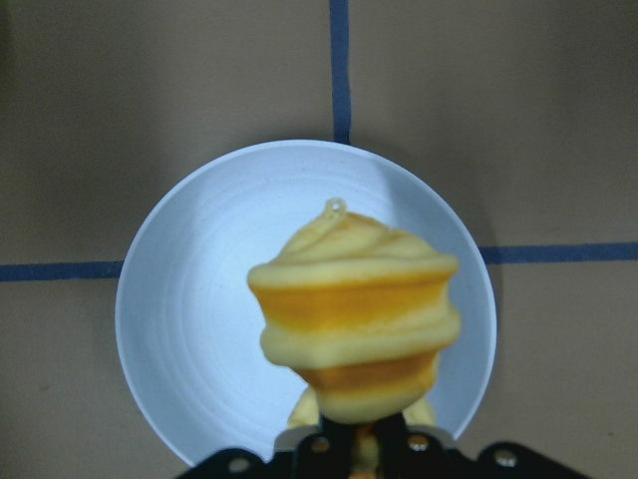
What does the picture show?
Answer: A black gripper holds a cream and orange swirled object, like a toy ice cream or pastry, over a round white plate on a brownish surface marked with blue lines.
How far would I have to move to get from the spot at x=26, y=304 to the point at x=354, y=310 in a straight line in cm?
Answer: 24.0 cm.
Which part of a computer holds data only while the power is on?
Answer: RAM
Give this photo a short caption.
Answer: Swirled toy held above a plate
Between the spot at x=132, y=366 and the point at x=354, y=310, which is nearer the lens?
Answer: The point at x=354, y=310.
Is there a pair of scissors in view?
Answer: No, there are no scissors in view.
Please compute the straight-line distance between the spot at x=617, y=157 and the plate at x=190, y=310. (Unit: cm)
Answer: 24.3 cm.
